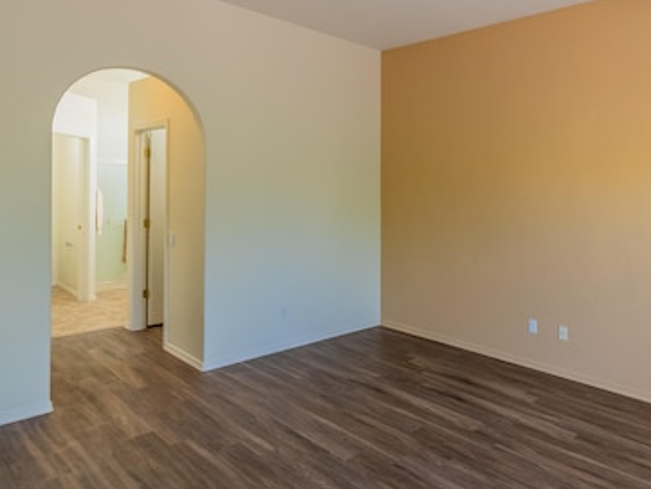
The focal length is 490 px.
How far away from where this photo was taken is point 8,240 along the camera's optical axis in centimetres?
358

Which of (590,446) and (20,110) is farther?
(20,110)

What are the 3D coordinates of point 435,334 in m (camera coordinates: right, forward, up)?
(1.18, 5.07, -0.95)

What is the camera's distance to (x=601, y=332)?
12.0ft

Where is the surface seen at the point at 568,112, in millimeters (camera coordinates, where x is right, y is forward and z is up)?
(2030, 3806, 1096)

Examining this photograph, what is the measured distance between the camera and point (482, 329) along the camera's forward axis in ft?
15.1

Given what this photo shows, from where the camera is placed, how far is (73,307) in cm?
719

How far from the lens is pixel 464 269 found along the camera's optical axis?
4.73 metres

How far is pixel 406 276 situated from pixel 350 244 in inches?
28.1

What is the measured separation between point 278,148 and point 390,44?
5.69 ft

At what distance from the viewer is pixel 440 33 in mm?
4706

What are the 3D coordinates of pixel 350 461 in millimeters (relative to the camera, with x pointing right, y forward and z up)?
(165, 2881, -1254)

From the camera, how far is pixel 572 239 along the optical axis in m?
3.84

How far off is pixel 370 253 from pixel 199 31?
278 cm

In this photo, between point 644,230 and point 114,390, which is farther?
point 114,390

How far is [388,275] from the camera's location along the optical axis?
562cm

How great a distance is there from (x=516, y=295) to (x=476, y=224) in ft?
2.56

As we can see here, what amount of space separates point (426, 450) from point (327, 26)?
3.82 metres

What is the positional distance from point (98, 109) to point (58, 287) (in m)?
2.86

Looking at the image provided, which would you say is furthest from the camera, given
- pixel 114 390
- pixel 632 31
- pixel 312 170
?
pixel 312 170

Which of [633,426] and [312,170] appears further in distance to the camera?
[312,170]

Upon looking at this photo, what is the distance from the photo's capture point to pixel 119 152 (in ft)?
27.3

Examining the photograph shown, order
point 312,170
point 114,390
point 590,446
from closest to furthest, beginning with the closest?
point 590,446
point 114,390
point 312,170
